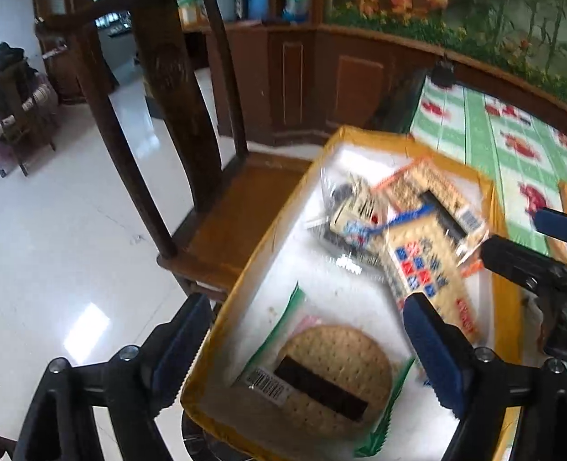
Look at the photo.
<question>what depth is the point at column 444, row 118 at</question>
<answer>Estimated at 16 inches.</answer>
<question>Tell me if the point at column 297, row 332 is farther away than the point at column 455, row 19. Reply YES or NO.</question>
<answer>NO.</answer>
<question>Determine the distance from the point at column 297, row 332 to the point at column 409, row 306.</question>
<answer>~4 inches</answer>
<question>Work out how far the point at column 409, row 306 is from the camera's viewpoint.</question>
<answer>About 4 inches.</answer>
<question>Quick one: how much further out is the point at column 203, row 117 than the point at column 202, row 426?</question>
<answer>It's 17 inches deeper.</answer>
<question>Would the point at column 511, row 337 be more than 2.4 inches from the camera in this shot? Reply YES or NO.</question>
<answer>YES.</answer>
